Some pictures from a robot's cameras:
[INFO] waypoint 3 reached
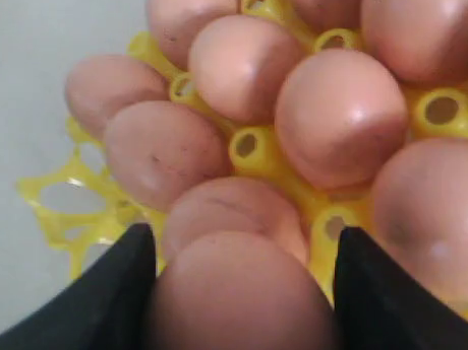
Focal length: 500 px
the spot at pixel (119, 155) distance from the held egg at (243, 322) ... 110 millimetres
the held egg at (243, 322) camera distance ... 92 millimetres
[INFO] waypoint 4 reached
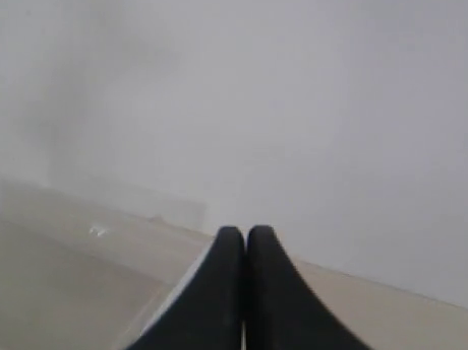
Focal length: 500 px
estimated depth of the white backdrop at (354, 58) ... 575 millimetres
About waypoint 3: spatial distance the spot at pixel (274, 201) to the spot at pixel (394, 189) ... 39 millimetres
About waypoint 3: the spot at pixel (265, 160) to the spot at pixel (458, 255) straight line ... 76 millimetres
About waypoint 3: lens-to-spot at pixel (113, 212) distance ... 233 millimetres
